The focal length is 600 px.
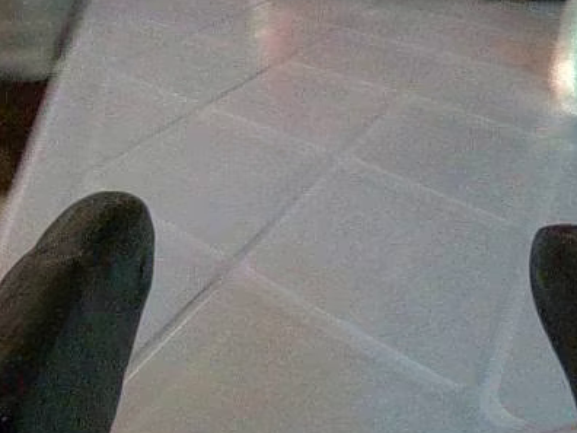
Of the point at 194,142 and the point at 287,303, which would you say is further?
the point at 194,142

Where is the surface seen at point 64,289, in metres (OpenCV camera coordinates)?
(-0.027, 0.009, 0.072)

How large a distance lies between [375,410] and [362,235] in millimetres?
97

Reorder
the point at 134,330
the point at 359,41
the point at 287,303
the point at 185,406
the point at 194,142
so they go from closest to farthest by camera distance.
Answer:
the point at 134,330 → the point at 185,406 → the point at 287,303 → the point at 194,142 → the point at 359,41

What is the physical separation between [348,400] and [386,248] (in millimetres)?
87

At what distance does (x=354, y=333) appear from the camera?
221 millimetres

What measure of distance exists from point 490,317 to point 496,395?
0.126 ft

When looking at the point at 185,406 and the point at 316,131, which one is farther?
the point at 316,131

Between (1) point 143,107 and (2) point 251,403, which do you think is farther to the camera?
(1) point 143,107

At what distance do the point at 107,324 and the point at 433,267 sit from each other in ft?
0.636

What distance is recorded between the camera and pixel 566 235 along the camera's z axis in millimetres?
95

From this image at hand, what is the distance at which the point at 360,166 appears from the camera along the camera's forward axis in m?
0.327

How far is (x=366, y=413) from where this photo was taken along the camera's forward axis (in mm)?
191

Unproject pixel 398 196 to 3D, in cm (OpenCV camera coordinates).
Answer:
(5.6, -1.0, 30.3)

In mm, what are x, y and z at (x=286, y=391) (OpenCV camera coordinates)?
(-1, 58, 198)

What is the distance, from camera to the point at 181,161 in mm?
330

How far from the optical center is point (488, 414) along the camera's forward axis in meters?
0.191

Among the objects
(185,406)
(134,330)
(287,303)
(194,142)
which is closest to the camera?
(134,330)

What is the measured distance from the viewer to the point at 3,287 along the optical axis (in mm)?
74

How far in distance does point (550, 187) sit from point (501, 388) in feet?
0.497

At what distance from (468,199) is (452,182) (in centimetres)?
1.7

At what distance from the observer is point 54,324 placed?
0.067m

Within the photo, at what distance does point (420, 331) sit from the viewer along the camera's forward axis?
0.222 metres
